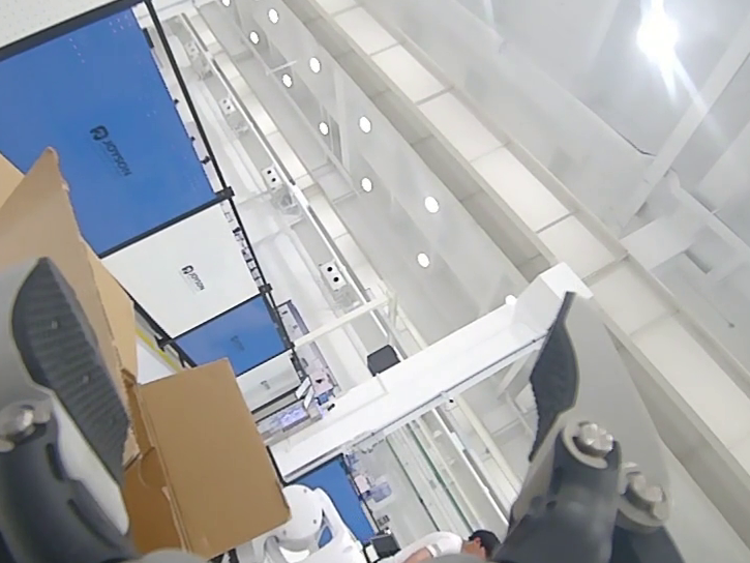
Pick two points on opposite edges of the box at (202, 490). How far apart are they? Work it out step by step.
Real size ≈ 21.9 cm
Endpoints: (175, 373), (217, 554)
Apparent size = √((217 - 175)² + (554 - 373)²) = 186 px
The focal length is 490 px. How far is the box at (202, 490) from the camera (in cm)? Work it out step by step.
Depth = focal length × real size / apparent size = 490 × 21.9 / 186 = 57.7 cm
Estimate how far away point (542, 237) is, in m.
5.03
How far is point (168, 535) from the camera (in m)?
0.53
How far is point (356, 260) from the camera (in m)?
7.62
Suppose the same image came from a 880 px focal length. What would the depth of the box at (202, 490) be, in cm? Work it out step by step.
Depth = focal length × real size / apparent size = 880 × 21.9 / 186 = 103.6 cm
